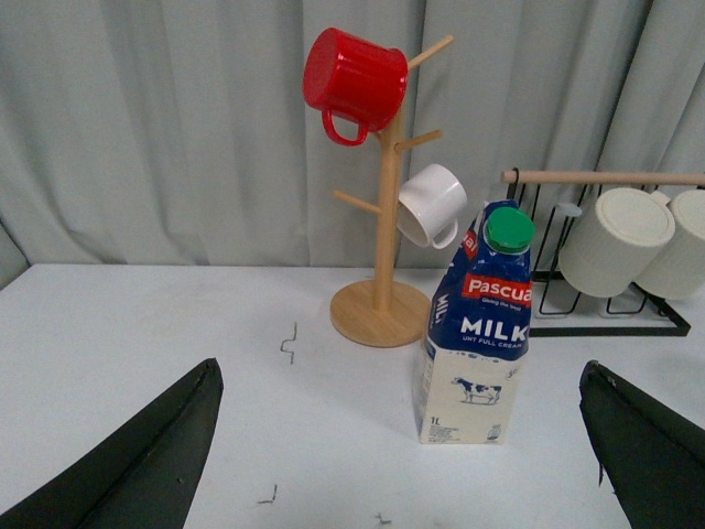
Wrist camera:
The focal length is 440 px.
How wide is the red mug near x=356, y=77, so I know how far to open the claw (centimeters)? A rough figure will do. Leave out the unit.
9
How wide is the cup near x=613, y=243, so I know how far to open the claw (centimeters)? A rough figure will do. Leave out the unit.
8
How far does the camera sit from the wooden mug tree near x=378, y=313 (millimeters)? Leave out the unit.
526
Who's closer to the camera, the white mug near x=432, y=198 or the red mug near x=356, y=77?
red mug
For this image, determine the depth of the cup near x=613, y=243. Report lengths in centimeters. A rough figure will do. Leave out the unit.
42
